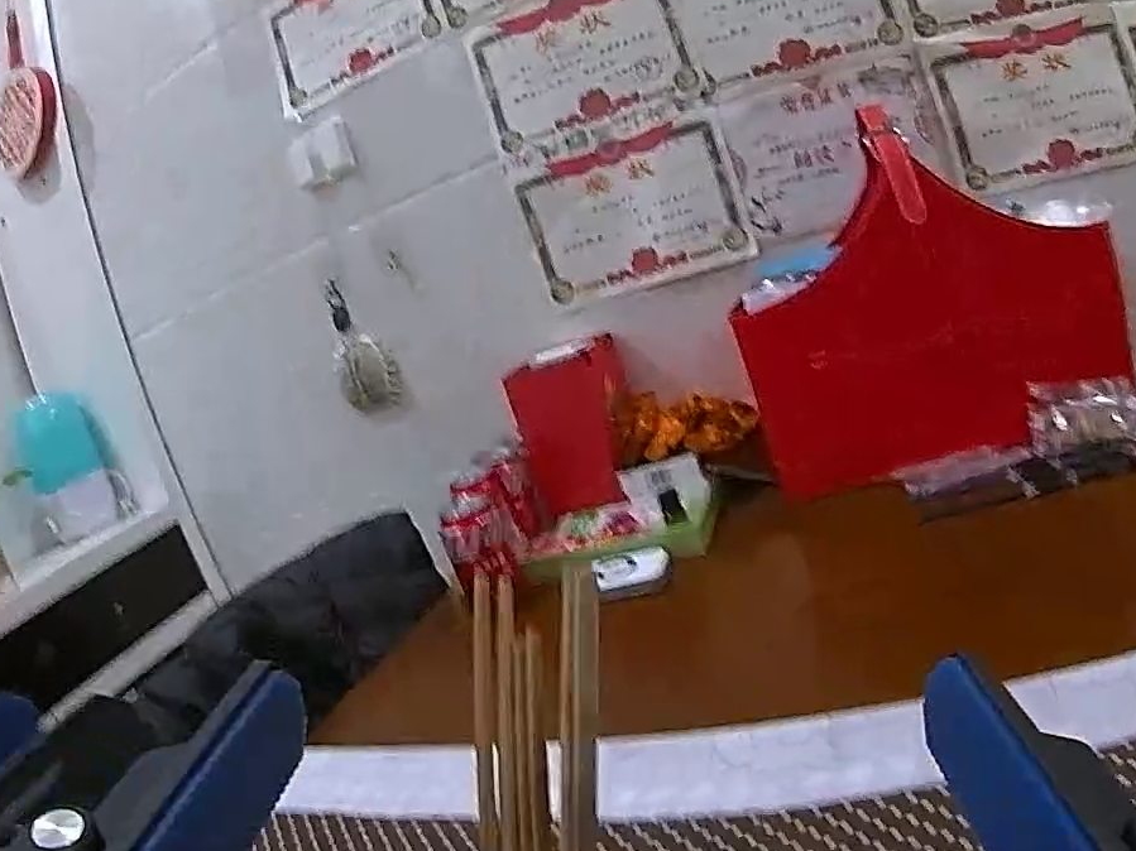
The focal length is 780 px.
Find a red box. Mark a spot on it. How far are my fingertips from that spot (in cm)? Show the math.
Where the fingertips would meet: at (621, 656), depth ~ 12.9 cm
Red box: at (565, 395), depth ~ 90.2 cm
Ahead = object depth - fingertip depth = 90.2 - 12.9 = 77.3 cm
Right of the fingertips ~ -5.8 cm
Down from the fingertips ~ -9.0 cm
Straight-line distance = sqrt(ahead**2 + right**2 + down**2) = sqrt(77.3**2 + (-5.8)**2 + (-9.0)**2) = 78.0 cm
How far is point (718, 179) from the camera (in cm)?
91.0
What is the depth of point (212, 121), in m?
1.053
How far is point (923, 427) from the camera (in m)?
0.745
